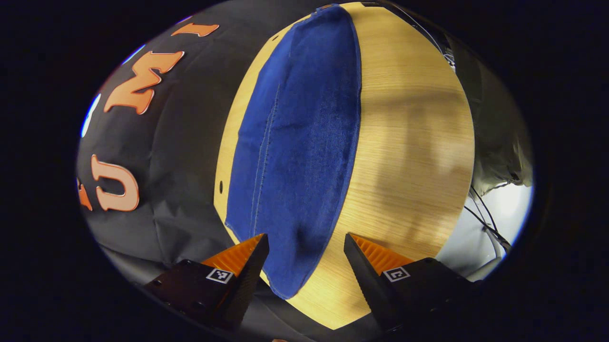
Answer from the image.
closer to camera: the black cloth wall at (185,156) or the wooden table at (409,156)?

Should be the wooden table.

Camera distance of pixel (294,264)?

I'd estimate 8 inches.

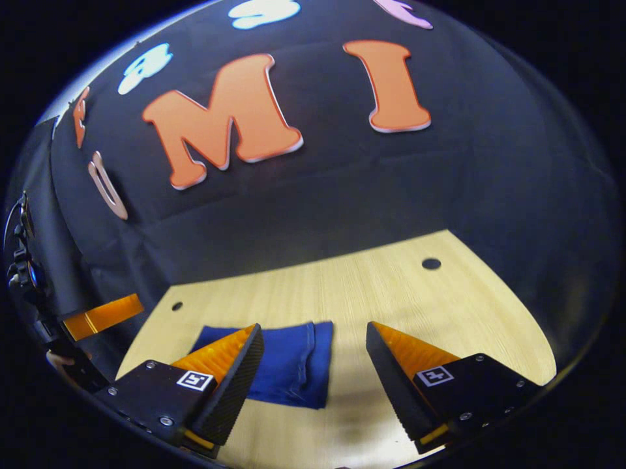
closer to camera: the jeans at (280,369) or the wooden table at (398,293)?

Should be the jeans.

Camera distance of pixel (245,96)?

I'd estimate 14 inches.

